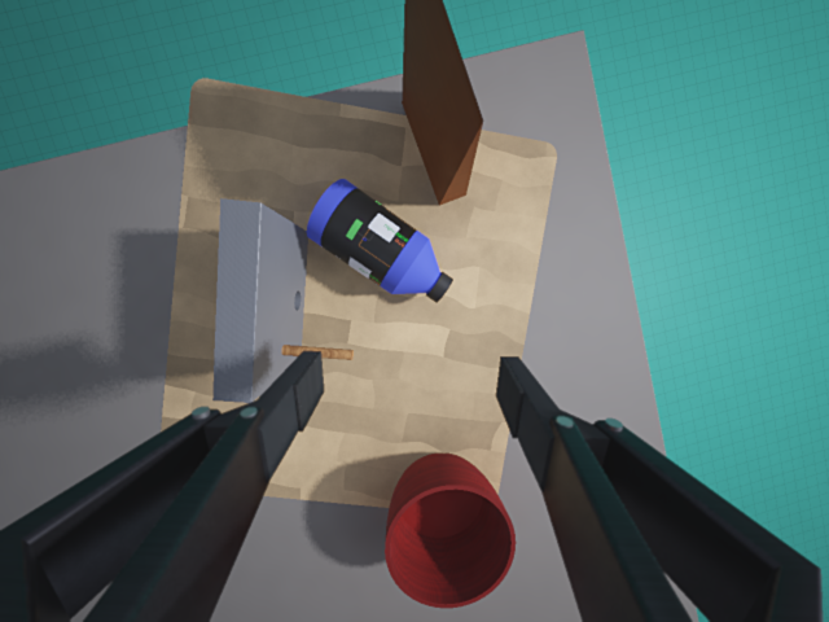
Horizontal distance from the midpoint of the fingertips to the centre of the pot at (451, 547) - 210 mm
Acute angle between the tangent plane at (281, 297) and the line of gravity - 0°
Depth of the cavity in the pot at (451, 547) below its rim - 68 mm
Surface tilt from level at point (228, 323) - 0°
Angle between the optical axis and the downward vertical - 6°
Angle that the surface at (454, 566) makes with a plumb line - 6°
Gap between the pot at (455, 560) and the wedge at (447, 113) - 273 mm
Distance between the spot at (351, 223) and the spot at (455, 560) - 373 mm
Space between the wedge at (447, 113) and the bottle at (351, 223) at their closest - 42 mm
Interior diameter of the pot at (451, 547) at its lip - 117 mm
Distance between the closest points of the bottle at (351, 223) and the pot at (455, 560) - 169 mm
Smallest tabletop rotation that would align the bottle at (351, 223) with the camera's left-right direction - 34°
